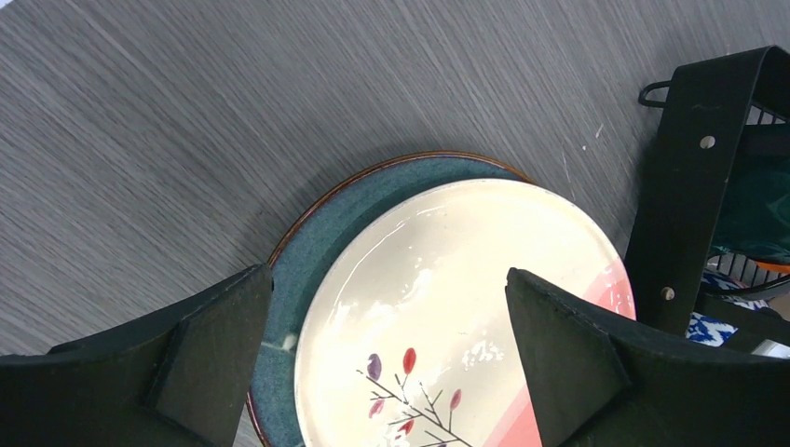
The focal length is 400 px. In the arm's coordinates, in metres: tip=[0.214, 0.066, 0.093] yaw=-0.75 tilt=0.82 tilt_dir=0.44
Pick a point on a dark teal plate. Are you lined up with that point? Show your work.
Dark teal plate: pixel (360, 199)
Going straight down, the gripper lands at: (346, 248)
Gap right in the image ≈ 0.008 m
Gap up in the image ≈ 0.024 m
Image right, in the arm's axes = (cos(yaw), sin(yaw)) = (cos(-0.75), sin(-0.75)) = (0.732, -0.682)
Image up, in the arm's axes = (-sin(yaw), cos(yaw)) = (0.682, 0.732)
Move = gap right × image right + gap up × image up = 0.008 × (0.732, -0.682) + 0.024 × (0.682, 0.732) = (0.022, 0.012) m
Goal = tip + move = (0.214, 0.066) + (0.022, 0.012) = (0.236, 0.078) m
Distance to move = √(0.022² + 0.012²) = 0.025 m
Lined up (within 0.02 m)? 0.025 ≥ 0.02, so no
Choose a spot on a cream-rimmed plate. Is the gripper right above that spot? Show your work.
Cream-rimmed plate: pixel (410, 377)
Going straight down, the gripper lands at: (346, 248)
Gap right in the image ≈ 0.035 m
Gap up in the image ≈ -0.074 m
Image right, in the arm's axes = (cos(yaw), sin(yaw)) = (cos(-0.75), sin(-0.75)) = (0.732, -0.682)
Image up, in the arm's axes = (-sin(yaw), cos(yaw)) = (0.682, 0.732)
Move = gap right × image right + gap up × image up = 0.035 × (0.732, -0.682) + (-0.074) × (0.682, 0.732) = (-0.025, -0.078) m
Goal = tip + move = (0.214, 0.066) + (-0.025, -0.078) = (0.189, -0.012) m
Distance to move = √((-0.025)² + (-0.078)²) = 0.082 m
Lined up (within 0.02 m)? 0.082 ≥ 0.02, so no
